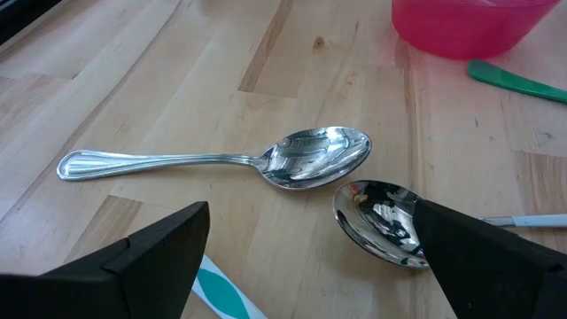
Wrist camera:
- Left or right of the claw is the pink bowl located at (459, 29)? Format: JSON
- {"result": "right"}
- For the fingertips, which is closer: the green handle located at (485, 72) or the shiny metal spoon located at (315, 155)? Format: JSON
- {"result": "shiny metal spoon"}
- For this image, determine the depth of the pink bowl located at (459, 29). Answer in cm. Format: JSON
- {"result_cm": 19.6}
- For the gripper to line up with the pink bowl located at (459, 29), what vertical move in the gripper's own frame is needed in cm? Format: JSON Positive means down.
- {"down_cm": -7.4}
